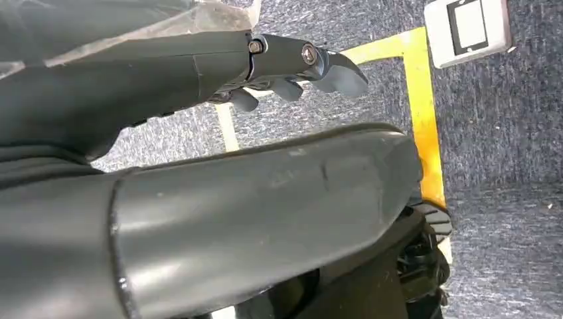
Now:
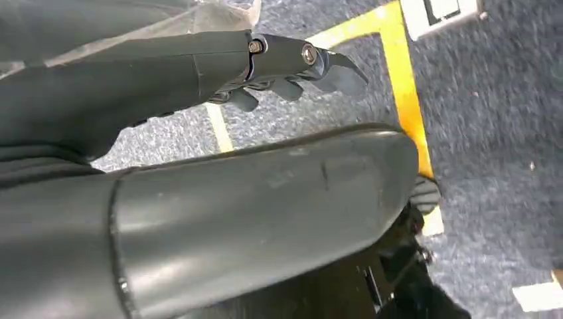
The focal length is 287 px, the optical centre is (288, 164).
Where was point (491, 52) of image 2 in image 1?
[516, 87]
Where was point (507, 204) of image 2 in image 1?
[521, 242]
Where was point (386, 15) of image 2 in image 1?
[411, 40]
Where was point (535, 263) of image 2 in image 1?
[546, 306]
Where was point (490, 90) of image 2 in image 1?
[512, 126]
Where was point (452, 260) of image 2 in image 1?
[458, 293]
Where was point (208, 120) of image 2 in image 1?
[219, 128]
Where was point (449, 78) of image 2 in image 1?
[470, 110]
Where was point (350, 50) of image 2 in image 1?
[370, 71]
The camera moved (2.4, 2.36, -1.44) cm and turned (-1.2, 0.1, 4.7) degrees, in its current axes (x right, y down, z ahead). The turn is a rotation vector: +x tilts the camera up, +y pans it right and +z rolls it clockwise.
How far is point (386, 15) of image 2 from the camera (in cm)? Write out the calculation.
Same point in image 1: (411, 40)
Lens distortion: small
Without the rotation = (411, 40) rotated by (1.2, -0.1, -4.7) degrees = (401, 23)
Shift in x = 401 - 386 = 15 px
Pixels from centre = 401 - 288 = 113 px
Depth = (focal length * move right - pixels from centre * move ahead) / shift = (287 * 2.4 - 113 * (-1.44)) / 15 = (688.8 - (-162.72)) / 15 = 851.52 / 15 = 56.8 cm
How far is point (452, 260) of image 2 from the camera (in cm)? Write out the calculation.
Same point in image 1: (458, 293)
Lens distortion: small
Without the rotation = (458, 293) rotated by (1.2, -0.1, -4.7) degrees = (466, 272)
Shift in x = 466 - 452 = 14 px
Pixels from centre = 466 - 288 = 178 px
Depth = (focal length * move right - pixels from centre * move ahead) / shift = (287 * 2.4 - 178 * (-1.44)) / 14 = (688.8 - (-256.32)) / 14 = 945.12 / 14 = 67.5 cm
